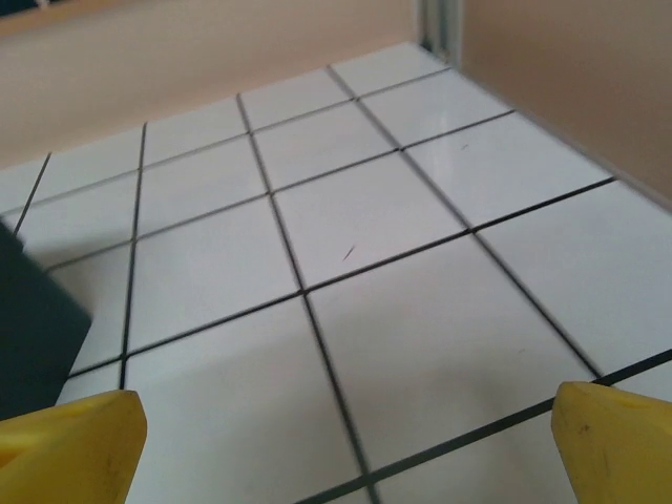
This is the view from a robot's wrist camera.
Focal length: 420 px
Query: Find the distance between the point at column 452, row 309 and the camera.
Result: ~7.9 inches
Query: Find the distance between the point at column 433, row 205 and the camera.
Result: ~10.1 inches
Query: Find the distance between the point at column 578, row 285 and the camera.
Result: ~7.7 inches
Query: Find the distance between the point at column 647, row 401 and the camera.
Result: ~3.0 inches
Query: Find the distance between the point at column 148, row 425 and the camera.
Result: ~7.3 inches
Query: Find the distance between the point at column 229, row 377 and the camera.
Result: ~7.7 inches
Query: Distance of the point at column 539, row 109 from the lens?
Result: ~13.6 inches
